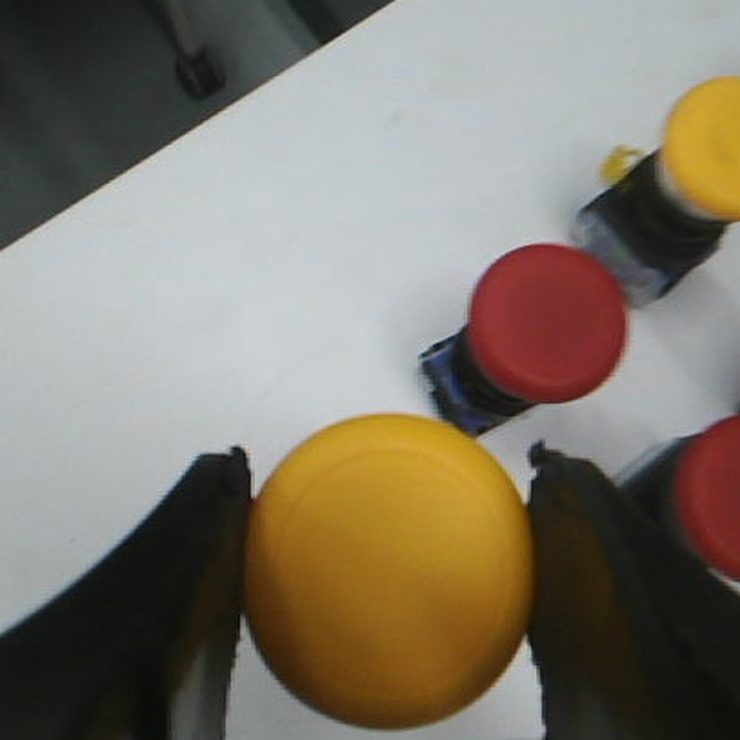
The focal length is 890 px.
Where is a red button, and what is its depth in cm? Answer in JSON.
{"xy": [548, 311], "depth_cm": 20.5}
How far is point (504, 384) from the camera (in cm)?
20.2
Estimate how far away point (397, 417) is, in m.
0.126
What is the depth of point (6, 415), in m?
0.261
